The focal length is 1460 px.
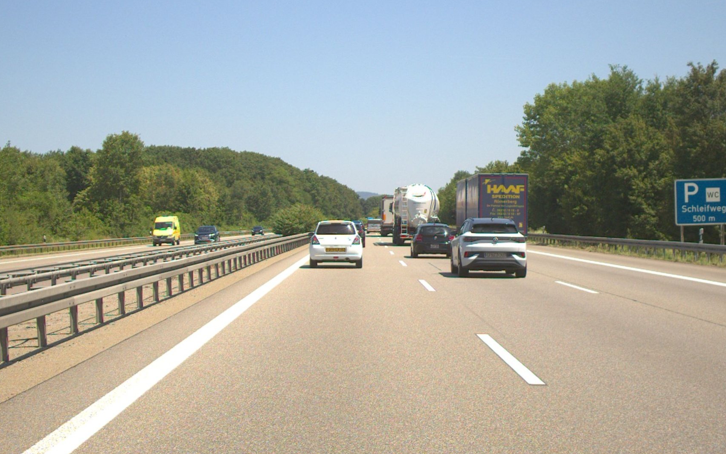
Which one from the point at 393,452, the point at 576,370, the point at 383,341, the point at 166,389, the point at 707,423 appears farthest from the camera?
the point at 383,341

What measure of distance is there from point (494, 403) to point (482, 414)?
922 mm

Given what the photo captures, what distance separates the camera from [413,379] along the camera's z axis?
14.2 metres

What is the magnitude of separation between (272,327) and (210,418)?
923 centimetres

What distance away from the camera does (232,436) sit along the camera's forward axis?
33.8 feet

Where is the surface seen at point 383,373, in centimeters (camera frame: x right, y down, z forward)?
(21, 146, 1471)

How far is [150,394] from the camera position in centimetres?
1270

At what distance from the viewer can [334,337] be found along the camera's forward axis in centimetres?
1883

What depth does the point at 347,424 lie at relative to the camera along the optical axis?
1097 centimetres

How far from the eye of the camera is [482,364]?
611 inches

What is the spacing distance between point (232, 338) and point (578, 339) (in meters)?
4.52

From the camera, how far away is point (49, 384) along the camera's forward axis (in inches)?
535

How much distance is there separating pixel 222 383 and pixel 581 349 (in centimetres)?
558

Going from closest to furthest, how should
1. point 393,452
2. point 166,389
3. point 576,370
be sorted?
point 393,452 < point 166,389 < point 576,370

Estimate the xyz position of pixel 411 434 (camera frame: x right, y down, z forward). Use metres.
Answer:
(0.35, 1.47, 10.46)

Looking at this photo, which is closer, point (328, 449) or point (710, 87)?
point (328, 449)

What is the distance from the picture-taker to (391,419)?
11226 millimetres

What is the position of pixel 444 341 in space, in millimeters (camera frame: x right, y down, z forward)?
(1022, 1431, 18337)

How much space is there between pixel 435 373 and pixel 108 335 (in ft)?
20.5

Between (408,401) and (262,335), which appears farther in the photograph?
(262,335)

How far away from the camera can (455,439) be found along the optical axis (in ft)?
33.4

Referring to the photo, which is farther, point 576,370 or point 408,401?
point 576,370

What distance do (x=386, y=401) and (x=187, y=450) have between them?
10.3 ft
